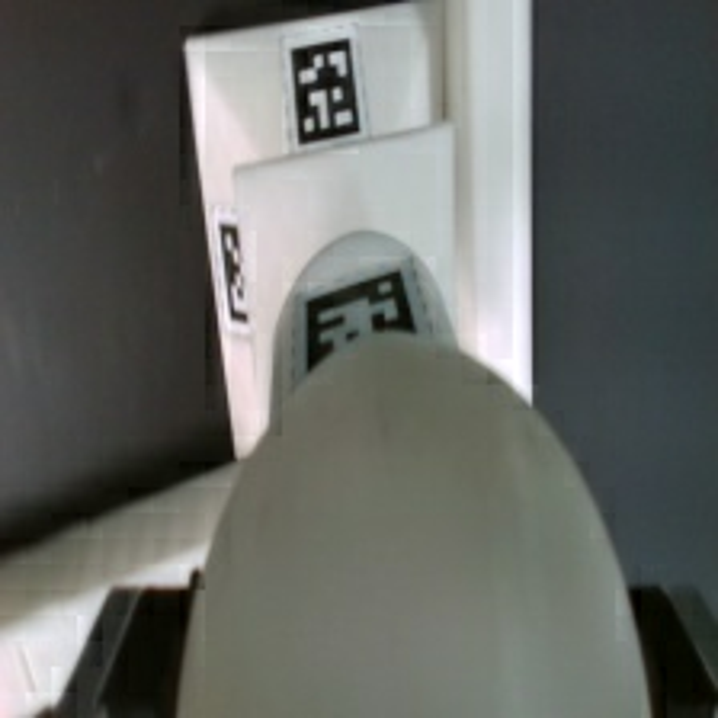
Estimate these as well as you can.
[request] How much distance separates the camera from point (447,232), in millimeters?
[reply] 133
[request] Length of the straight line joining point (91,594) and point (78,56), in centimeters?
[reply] 10
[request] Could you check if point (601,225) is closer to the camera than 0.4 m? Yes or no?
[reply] yes
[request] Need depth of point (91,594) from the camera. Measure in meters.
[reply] 0.17
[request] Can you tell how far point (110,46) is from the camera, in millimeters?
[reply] 166
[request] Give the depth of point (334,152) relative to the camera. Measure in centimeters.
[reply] 12
